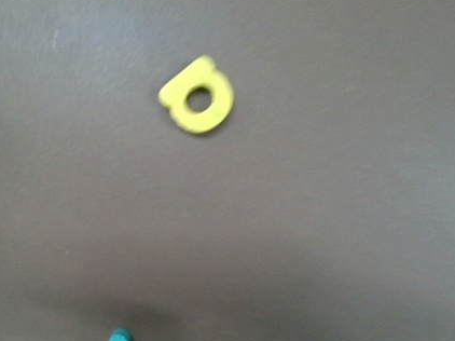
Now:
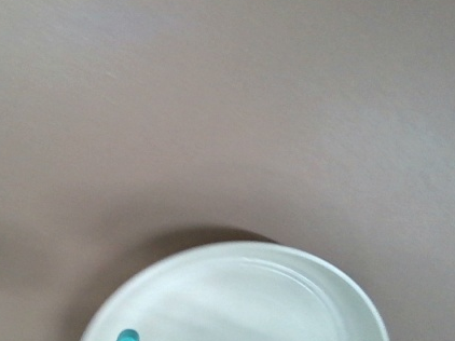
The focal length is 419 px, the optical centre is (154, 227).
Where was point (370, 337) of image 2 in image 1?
out of view
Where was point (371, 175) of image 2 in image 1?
out of view
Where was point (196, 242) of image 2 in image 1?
out of view
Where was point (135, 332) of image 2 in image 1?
moved
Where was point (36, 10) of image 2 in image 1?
out of view
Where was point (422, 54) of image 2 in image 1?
out of view
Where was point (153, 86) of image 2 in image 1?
out of view
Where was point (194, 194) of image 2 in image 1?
out of view
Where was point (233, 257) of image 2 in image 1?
out of view
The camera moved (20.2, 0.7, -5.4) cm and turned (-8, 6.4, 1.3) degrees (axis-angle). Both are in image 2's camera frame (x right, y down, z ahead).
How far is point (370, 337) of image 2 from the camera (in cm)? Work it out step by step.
Same point in image 1: out of view, so can't triangulate
Estimated depth ~ 25.8 cm
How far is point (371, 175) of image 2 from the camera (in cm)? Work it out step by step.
Same point in image 1: out of view, so can't triangulate
Estimated depth ~ 25.1 cm
